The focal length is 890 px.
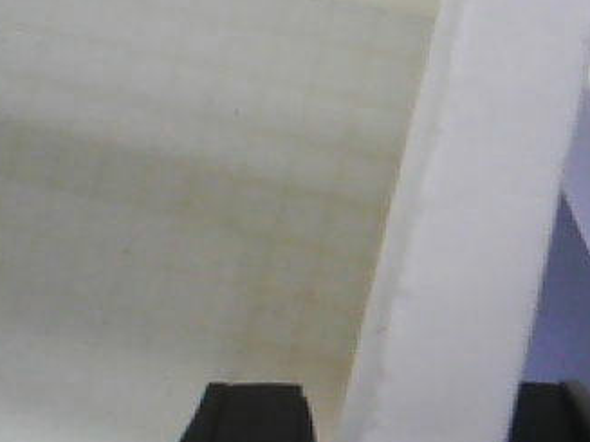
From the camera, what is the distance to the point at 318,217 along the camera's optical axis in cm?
33.0

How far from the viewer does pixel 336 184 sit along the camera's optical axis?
329 mm

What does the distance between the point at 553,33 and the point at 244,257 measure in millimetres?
254

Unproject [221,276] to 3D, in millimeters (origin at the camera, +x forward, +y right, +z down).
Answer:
(337, -27, 21)

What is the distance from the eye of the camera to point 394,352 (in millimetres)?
81

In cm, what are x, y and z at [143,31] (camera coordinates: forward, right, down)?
(35.0, -5.7, -7.3)

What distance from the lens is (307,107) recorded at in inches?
13.16

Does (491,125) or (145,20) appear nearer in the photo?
(491,125)

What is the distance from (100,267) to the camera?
0.349m

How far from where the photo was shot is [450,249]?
0.275ft

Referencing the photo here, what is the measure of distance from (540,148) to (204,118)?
0.876 feet

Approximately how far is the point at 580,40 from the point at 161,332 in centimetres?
27.0

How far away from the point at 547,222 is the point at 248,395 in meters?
0.043

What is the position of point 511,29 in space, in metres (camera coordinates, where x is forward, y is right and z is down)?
(0.089, 0.022, -0.019)

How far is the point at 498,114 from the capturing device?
0.086 m

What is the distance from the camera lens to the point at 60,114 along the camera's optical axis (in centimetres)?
35.8

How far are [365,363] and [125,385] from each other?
0.876 feet

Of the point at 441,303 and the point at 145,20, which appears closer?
the point at 441,303

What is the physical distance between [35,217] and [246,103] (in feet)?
0.305

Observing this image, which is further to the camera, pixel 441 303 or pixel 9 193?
pixel 9 193

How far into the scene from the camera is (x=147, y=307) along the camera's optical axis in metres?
0.342
